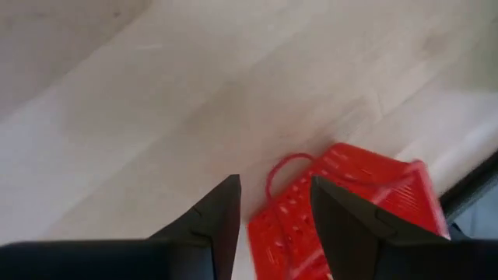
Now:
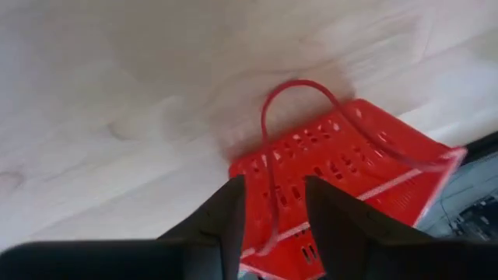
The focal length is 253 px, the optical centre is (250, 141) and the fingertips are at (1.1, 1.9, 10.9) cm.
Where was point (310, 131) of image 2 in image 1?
[306, 179]
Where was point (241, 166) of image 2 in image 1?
[256, 223]
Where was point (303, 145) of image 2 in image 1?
[301, 194]
